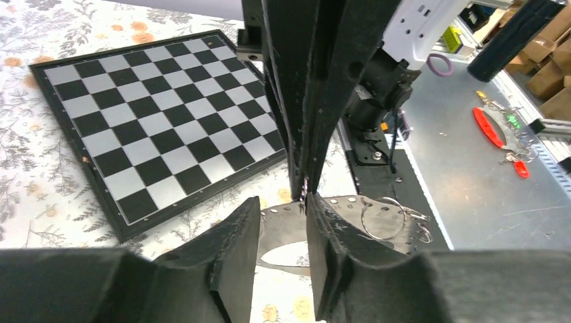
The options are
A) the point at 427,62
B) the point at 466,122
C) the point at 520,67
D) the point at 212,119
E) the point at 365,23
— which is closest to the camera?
the point at 365,23

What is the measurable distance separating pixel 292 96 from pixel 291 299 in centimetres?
28.0

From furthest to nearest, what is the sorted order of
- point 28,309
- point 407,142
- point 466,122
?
point 466,122, point 407,142, point 28,309

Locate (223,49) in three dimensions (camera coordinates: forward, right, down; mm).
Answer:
(543, -120, -217)

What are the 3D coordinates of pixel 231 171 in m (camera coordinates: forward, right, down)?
(0.394, -0.075, 0.010)

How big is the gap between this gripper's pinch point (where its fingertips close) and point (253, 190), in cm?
26.6

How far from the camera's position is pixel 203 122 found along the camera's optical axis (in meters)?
0.43

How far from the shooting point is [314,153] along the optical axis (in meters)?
0.15

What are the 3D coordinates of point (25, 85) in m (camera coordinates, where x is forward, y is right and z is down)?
(0.418, -0.382, -0.115)

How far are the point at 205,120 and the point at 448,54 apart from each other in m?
0.72

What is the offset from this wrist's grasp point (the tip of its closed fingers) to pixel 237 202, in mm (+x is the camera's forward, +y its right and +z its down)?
(245, -65, 33)

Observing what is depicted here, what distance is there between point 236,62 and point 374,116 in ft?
0.87

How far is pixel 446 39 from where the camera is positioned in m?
0.83

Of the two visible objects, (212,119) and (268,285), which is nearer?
(268,285)

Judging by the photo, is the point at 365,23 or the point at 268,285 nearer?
the point at 365,23

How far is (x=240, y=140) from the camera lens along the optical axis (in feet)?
1.40

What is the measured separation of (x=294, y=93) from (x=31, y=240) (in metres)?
0.35

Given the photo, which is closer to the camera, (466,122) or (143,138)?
(143,138)

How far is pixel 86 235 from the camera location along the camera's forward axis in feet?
1.06

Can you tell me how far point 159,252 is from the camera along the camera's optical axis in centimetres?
33.4

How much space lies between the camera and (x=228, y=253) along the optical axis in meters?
0.07

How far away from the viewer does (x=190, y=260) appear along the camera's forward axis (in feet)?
0.22

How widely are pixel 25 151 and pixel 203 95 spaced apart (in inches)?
9.43

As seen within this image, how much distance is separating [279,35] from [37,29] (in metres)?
0.59

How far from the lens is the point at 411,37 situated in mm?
385

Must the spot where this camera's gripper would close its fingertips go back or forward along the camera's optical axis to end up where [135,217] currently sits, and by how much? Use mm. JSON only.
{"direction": "forward", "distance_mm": 180}

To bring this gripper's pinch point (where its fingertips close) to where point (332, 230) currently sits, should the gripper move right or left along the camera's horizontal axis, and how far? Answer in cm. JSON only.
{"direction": "right", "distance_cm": 1.7}
